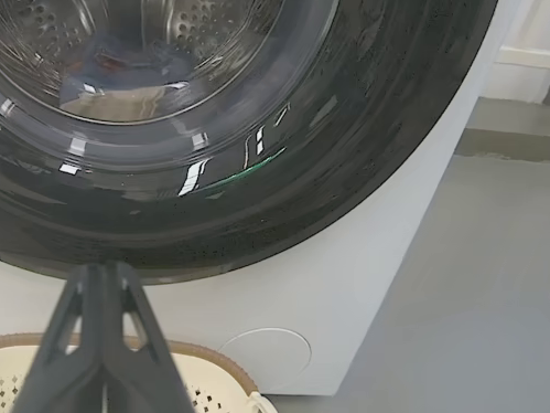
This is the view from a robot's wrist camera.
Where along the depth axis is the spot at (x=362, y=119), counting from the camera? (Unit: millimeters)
Looks like 416 mm.
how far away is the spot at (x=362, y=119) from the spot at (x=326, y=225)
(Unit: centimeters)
Estimated: 9.5 cm.
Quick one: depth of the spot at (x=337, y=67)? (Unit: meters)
0.399 m from the camera.
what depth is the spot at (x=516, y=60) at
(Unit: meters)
It's roughly 1.480 m from the lens.
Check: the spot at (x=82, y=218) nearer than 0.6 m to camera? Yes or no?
yes
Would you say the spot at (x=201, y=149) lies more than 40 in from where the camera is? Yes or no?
no
